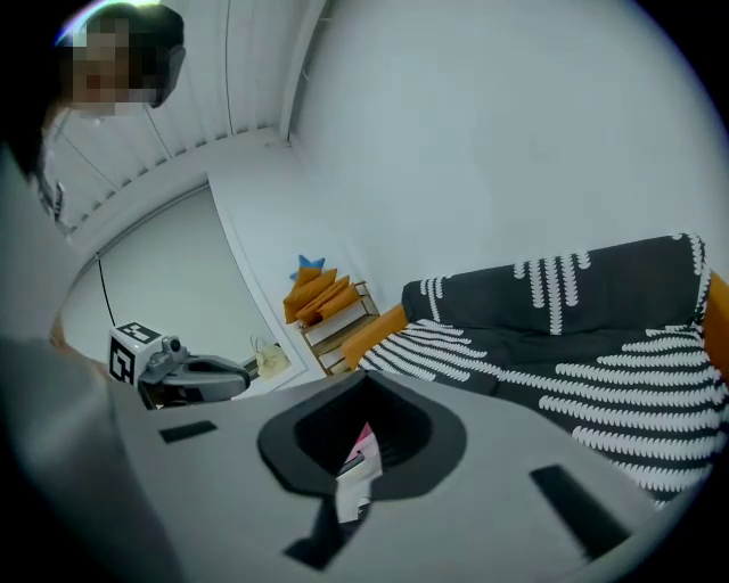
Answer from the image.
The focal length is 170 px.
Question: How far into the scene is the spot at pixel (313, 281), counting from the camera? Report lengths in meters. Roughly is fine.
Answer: It's about 1.36 m away.

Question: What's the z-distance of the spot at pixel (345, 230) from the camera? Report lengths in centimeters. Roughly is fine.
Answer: 168 cm, roughly.

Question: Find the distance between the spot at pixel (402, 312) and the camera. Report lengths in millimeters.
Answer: 1232 mm or so.

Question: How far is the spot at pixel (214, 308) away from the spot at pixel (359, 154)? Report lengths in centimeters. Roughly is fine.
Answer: approx 184 cm

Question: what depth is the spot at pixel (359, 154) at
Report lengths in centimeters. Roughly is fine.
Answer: Roughly 107 cm from the viewpoint.

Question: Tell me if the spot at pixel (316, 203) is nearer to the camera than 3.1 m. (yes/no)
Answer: Yes.

